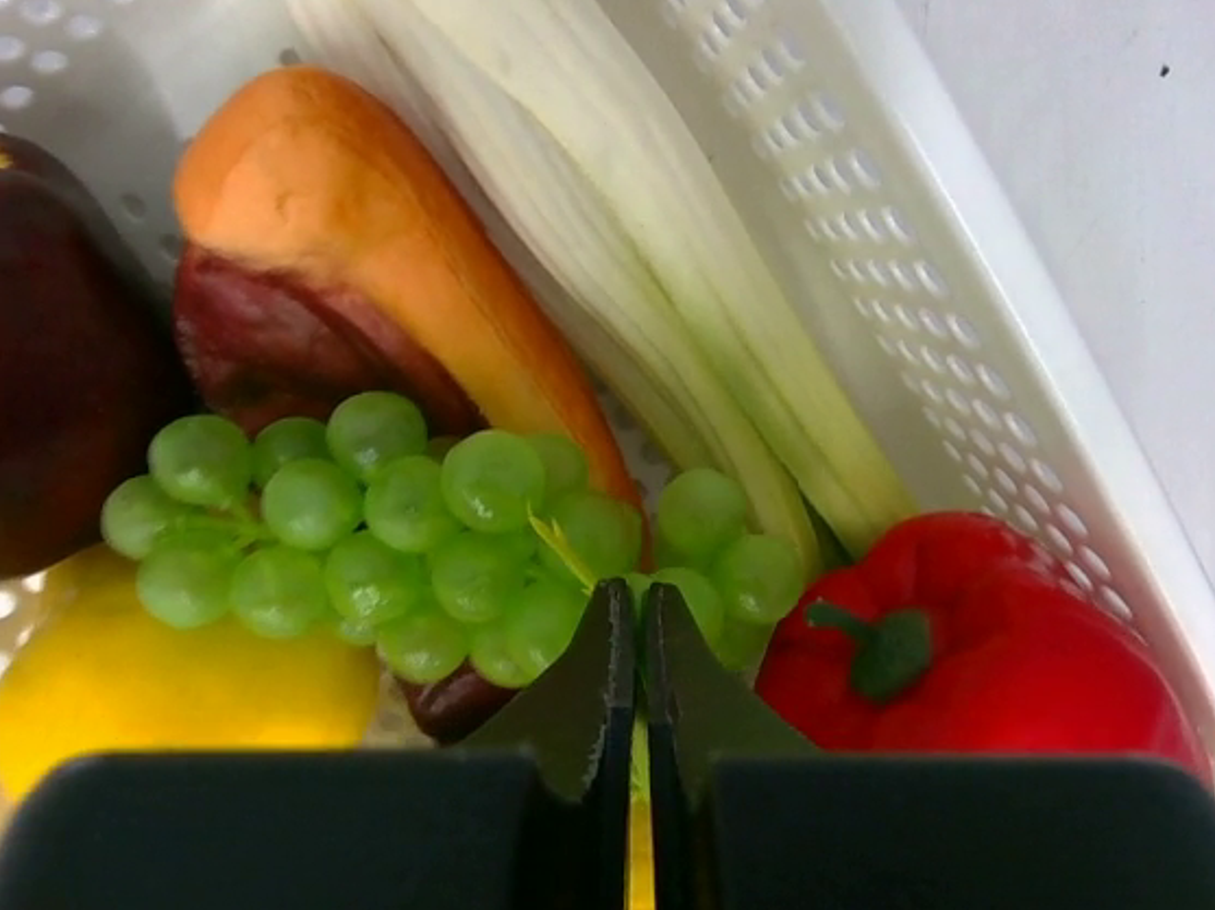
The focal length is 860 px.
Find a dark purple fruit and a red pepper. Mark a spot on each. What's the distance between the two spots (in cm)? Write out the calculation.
Dark purple fruit: at (31, 348), depth ≈ 15.6 cm
Red pepper: at (969, 655), depth ≈ 15.2 cm
Gap in the image plane ≈ 18.0 cm
Depth gap = 15.6 - 15.2 = 0.4 cm
Straight-line distance = sqrt(gap in the image plane^2 + depth gap^2) = sqrt(18.0^2 + 0.4^2) = 18.0 cm
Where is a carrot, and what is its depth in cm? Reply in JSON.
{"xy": [356, 217], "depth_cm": 15.0}
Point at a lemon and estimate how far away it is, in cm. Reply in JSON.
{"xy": [164, 697], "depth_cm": 16.7}
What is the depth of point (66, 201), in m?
0.16
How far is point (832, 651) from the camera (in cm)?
17.7
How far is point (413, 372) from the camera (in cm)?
17.4
